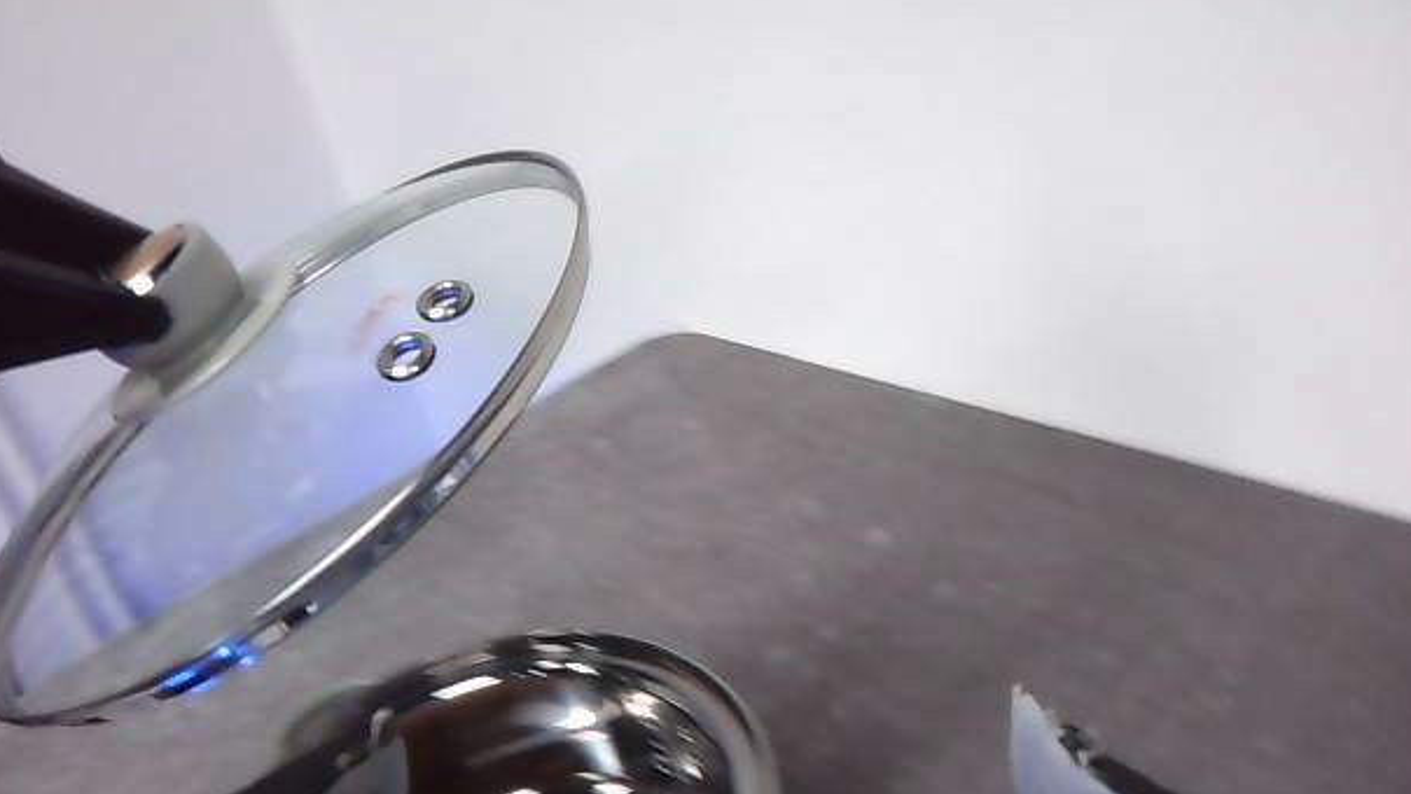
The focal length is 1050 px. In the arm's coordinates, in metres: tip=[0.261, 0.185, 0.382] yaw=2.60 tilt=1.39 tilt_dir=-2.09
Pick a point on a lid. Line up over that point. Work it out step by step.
Lid: at (302, 428)
Spot straight below the gripper: below the image
Error right in the image ~ -0.112 m
Error up in the image ~ 0.155 m
Image right, in the arm's axes = (cos(yaw), sin(yaw)) = (cos(2.60), sin(2.60)) = (-0.857, 0.516)
Image up, in the arm's axes = (-sin(yaw), cos(yaw)) = (-0.516, -0.857)
Move = error right * image right + error up * image up = -0.112 * (-0.857, 0.516) + 0.155 * (-0.516, -0.857) = (0.016, -0.191) m
New position = tip + move = (0.261, 0.185) + (0.016, -0.191) = (0.277, -0.006) m
Distance to move = sqrt(0.016**2 + (-0.191)**2) = 0.192 m
Lined up before the move (within 0.02 m)? 0.192 >= 0.02, so no
